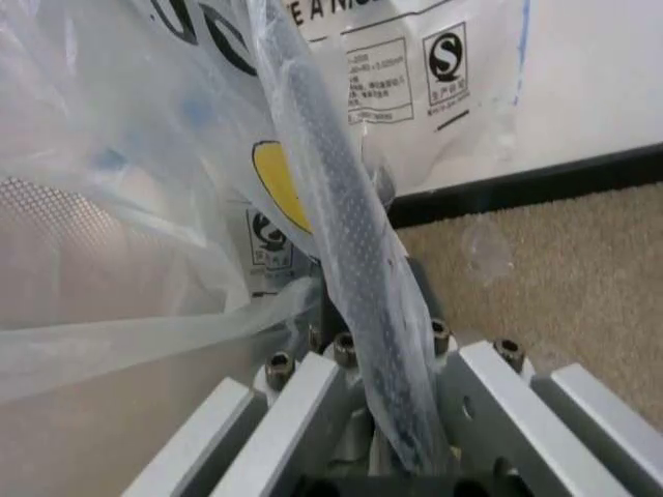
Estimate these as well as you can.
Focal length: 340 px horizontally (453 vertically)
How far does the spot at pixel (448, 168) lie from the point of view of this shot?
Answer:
Its depth is about 19.9 in.
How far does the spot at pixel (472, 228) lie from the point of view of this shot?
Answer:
Its depth is about 20.9 in.
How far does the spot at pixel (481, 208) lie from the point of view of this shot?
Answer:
Its depth is about 21.0 in.
